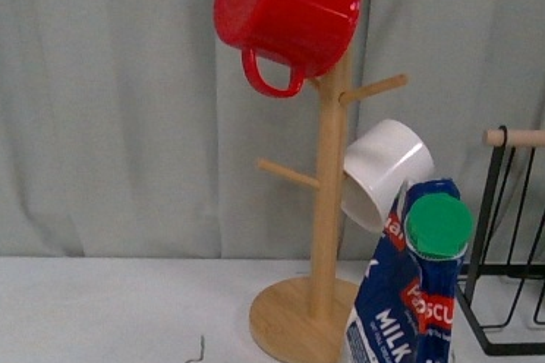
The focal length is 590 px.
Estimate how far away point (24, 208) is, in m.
0.581
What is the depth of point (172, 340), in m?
0.515
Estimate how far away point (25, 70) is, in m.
0.502
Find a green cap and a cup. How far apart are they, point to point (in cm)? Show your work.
Green cap: at (438, 217), depth ≈ 28.1 cm
Cup: at (287, 5), depth ≈ 34.9 cm
Offset in the image plane ≈ 15.0 cm
Depth offset = 34.9 − 28.1 = 6.8 cm
Total distance = √(offset in the image plane² + depth offset²) = √(15.0² + 6.8²) = 16.5 cm
